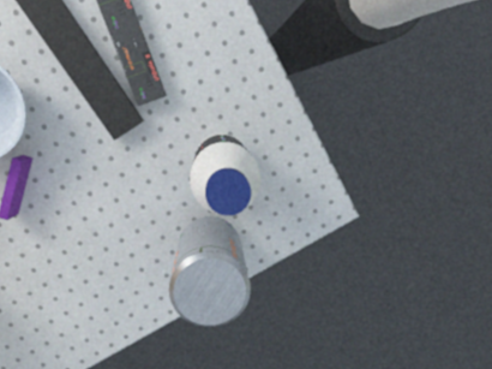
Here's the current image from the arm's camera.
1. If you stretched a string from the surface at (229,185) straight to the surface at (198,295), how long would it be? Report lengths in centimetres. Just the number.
11
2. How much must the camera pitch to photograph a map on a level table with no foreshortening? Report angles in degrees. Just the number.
11
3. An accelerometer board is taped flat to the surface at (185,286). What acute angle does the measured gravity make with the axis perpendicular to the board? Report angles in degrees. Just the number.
0
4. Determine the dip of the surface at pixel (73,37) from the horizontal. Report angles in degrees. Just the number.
0
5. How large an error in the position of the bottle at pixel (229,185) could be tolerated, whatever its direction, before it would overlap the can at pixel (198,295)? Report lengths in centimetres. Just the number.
3
